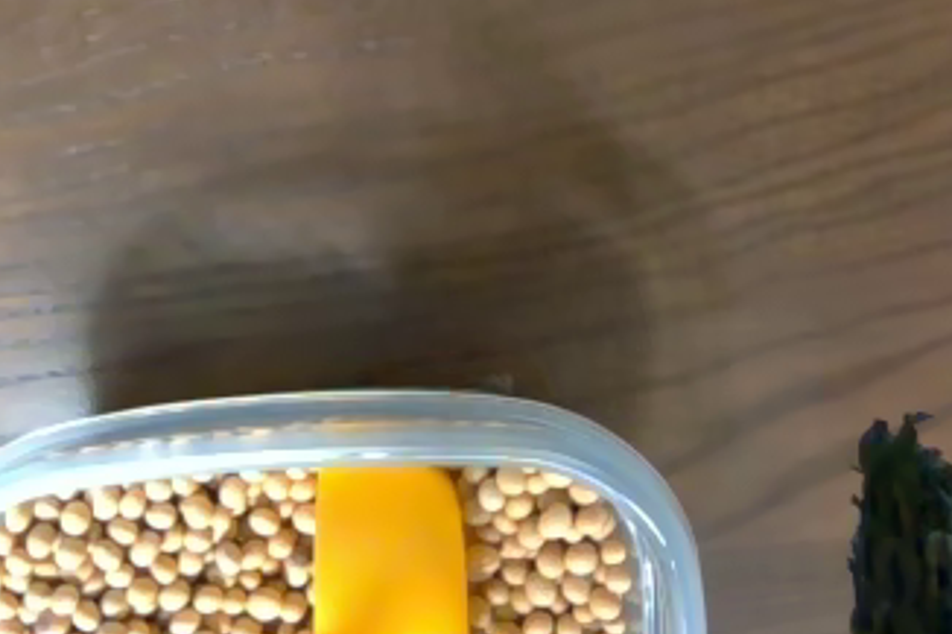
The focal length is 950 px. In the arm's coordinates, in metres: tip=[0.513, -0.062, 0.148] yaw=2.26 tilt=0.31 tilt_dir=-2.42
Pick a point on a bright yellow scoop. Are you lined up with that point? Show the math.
Bright yellow scoop: pixel (392, 544)
Going straight down, the gripper lands at: (357, 282)
Offset right in the picture ≈ 0.007 m
Offset up in the picture ≈ -0.040 m
Picture right, in the arm's axes = (cos(yaw), sin(yaw)) = (cos(2.26), sin(2.26)) = (-0.636, 0.772)
Picture up, in the arm's axes = (-sin(yaw), cos(yaw)) = (-0.772, -0.636)
Move = offset right × picture right + offset up × picture up = 0.007 × (-0.636, 0.772) + (-0.040) × (-0.772, -0.636) = (0.026, 0.031) m
Target = tip + move = (0.513, -0.062) + (0.026, 0.031) = (0.539, -0.031) m
Distance to move = √(0.026² + 0.031²) = 0.040 m
Lined up (within 0.02 m)? 0.040 ≥ 0.02, so no
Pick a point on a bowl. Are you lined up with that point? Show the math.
Bowl: pixel (346, 428)
Going straight down, the gripper lands at: (357, 282)
Offset right in the picture ≈ -0.002 m
Offset up in the picture ≈ -0.015 m
Picture right, in the arm's axes = (cos(yaw), sin(yaw)) = (cos(2.26), sin(2.26)) = (-0.636, 0.772)
Picture up, in the arm's axes = (-sin(yaw), cos(yaw)) = (-0.772, -0.636)
Move = offset right × picture right + offset up × picture up = -0.002 × (-0.636, 0.772) + (-0.015) × (-0.772, -0.636) = (0.013, 0.008) m
Target = tip + move = (0.513, -0.062) + (0.013, 0.008) = (0.526, -0.054) m
Distance to move = √(0.013² + 0.008²) = 0.015 m
Lined up (within 0.02 m)? 0.015 < 0.02, so yes
